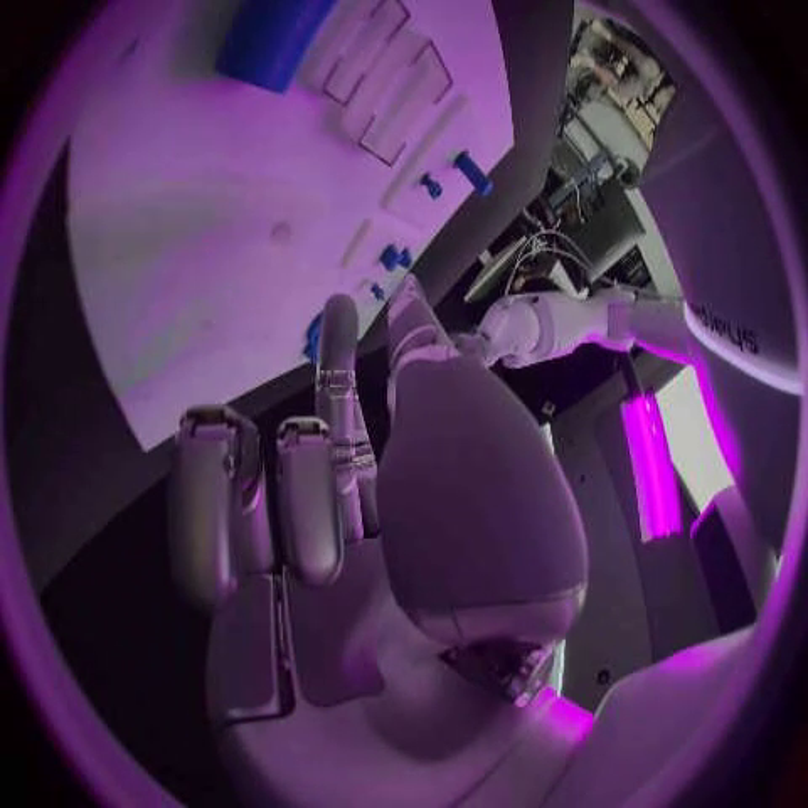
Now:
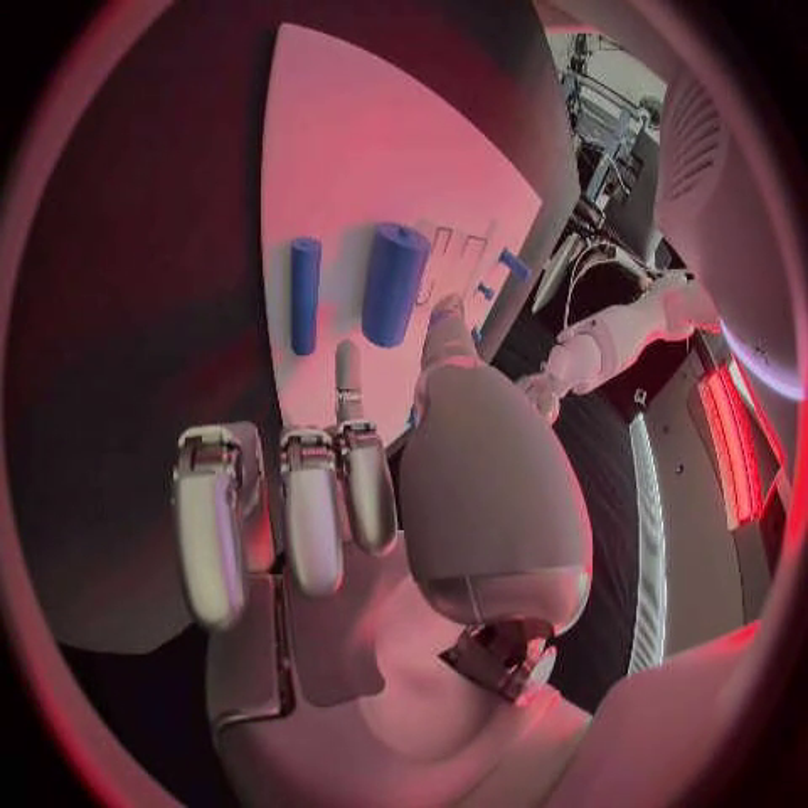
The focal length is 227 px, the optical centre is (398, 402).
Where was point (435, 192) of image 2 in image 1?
out of view
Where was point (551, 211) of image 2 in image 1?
[517, 172]
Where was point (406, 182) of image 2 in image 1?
out of view
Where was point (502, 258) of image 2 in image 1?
[461, 163]
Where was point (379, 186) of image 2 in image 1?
out of view
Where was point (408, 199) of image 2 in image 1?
out of view
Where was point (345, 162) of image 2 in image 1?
out of view
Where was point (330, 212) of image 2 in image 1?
out of view
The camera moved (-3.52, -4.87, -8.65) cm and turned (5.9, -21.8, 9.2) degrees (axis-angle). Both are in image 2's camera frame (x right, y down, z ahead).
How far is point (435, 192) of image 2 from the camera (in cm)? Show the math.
Same point in image 1: out of view, so can't triangulate
Depth ≈ 13.3 cm
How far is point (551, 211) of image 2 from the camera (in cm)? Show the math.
Same point in image 1: (517, 172)
Lens distortion: too large to triangulate
Depth ≈ 33.2 cm
